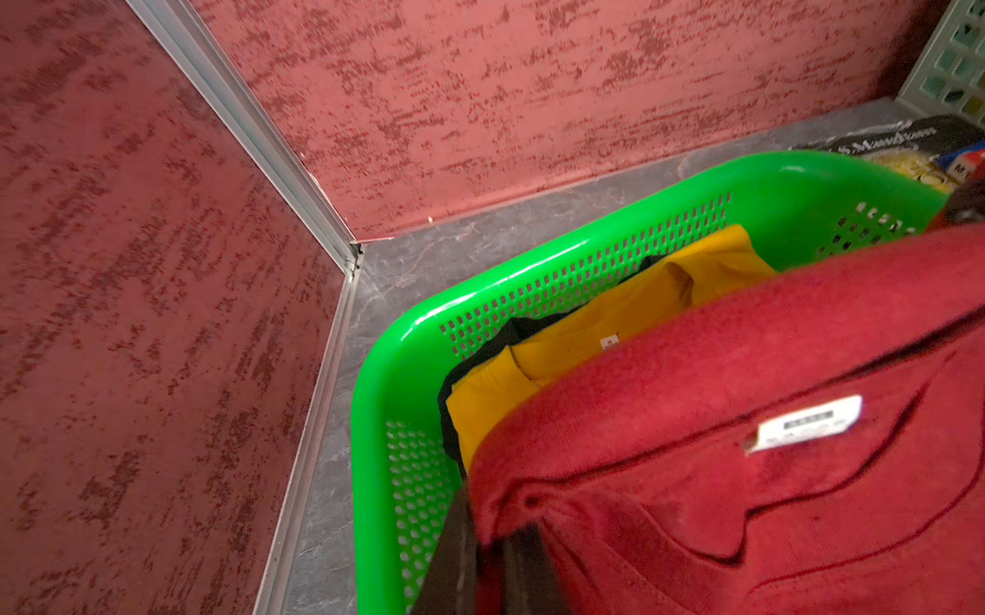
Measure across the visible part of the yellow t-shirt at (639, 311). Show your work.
True size ≈ 26.8 cm
Edges: (455, 427), (751, 241)
Apparent size = √((751 − 455)² + (427 − 241)²) = 350 px
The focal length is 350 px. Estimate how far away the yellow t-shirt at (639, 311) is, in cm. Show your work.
Depth = focal length × true size / apparent size = 350 × 26.8 / 350 = 26.8 cm
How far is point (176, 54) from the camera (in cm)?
33.4
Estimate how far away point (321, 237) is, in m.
0.501
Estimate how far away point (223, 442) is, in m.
0.311
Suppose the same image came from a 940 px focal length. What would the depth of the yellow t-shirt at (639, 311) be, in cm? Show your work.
Depth = focal length × true size / apparent size = 940 × 26.8 / 350 = 72.0 cm
